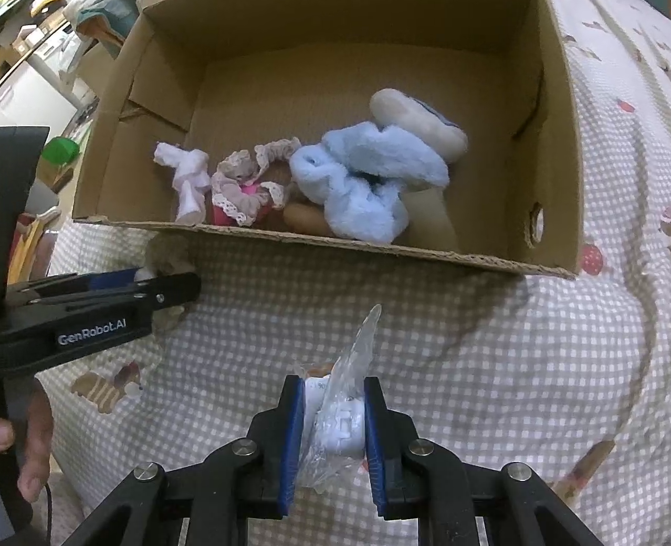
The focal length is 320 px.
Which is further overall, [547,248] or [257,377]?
[257,377]

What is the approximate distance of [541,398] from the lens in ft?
0.433

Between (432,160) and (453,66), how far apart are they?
0.356ft

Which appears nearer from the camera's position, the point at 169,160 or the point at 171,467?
the point at 171,467

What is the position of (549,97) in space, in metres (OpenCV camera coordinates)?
(0.105, -0.090, 0.117)

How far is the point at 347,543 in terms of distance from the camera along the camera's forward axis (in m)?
0.125

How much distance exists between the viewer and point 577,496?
104 millimetres

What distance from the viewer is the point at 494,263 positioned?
110 millimetres

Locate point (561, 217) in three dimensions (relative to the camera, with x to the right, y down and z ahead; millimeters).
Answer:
(96, -26, 113)

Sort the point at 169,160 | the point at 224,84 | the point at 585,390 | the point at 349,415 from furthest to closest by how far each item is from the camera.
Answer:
the point at 224,84
the point at 169,160
the point at 585,390
the point at 349,415

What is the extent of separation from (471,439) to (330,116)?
0.231 metres

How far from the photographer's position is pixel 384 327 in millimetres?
167

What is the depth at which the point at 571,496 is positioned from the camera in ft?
0.344

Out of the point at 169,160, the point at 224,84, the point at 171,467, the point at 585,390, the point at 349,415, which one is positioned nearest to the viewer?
the point at 349,415

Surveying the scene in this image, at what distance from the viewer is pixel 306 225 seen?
0.206 meters

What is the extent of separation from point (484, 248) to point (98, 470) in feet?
1.028

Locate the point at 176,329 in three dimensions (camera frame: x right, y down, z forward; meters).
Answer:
(-0.110, 0.037, 0.202)

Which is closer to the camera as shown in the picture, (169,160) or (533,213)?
(533,213)

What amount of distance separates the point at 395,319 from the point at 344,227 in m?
0.058

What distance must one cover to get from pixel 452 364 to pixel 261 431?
0.107m

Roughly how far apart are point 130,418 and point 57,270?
227 mm

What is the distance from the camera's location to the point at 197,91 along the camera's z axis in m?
0.255

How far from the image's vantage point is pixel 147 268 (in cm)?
19.5
